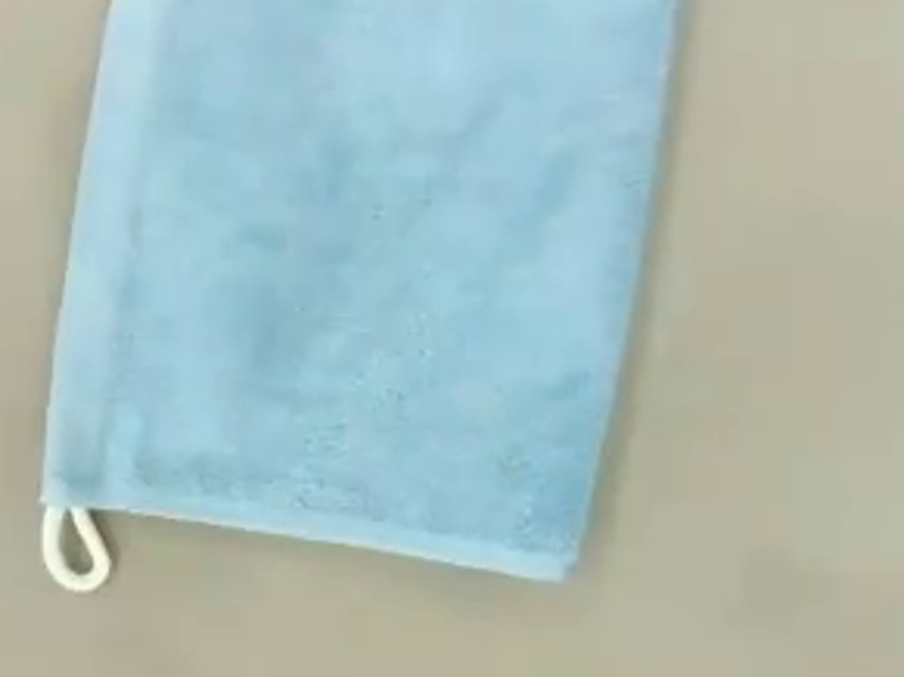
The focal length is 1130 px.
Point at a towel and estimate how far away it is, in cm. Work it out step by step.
Location: (383, 82)
Edge pixels: (94, 108), (651, 185)
Apparent size = sqrt((651 - 94)^2 + (185 - 108)^2) = 562 px
Real size ≈ 17.8 cm
Distance = focal length * real size / apparent size = 1130 * 17.8 / 562 = 35.8 cm
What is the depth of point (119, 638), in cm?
35.7
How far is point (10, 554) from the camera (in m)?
0.36
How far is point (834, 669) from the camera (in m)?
0.34
